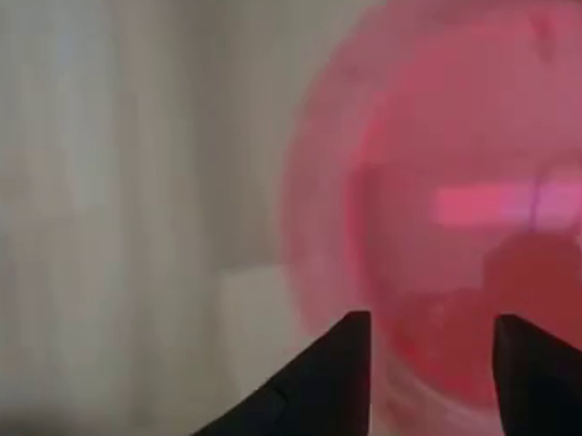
Question: How much distance separates the camera from point column 563, row 169? Roughly is fine.
Answer: Estimated at 168 mm.

Question: What's the camera's distance to point column 307, row 72? Roughly is fine.
Answer: Roughly 205 mm.

Question: Find the distance between point column 497, row 40 and the camera. Roughly is fine.
Answer: Maybe 180 mm.

Question: Would you say point column 381, row 212 sits under 320 mm away from the camera? Return a boolean.
Answer: true

Question: How far away does point column 376, row 143 sit from the point where this was shot? Roughly is fine.
Answer: Roughly 193 mm from the viewpoint.

